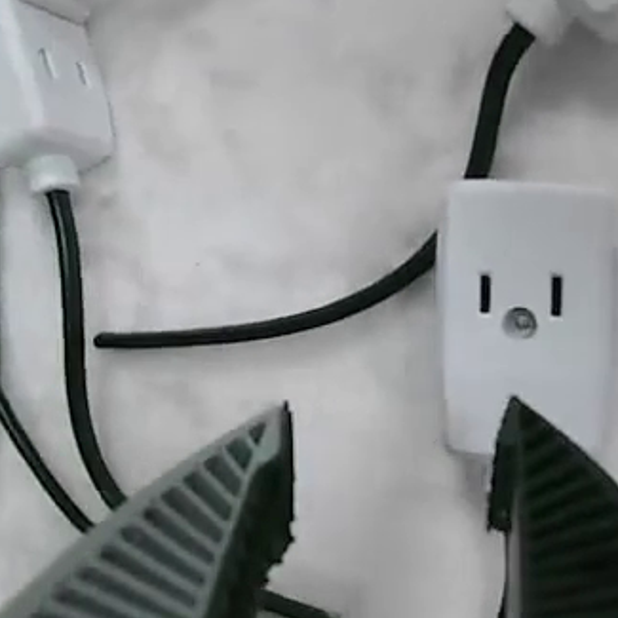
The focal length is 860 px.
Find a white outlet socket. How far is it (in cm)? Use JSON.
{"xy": [527, 248], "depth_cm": 14.7}
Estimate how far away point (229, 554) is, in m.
0.10
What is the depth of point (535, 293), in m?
0.15
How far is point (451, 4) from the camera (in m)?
0.17
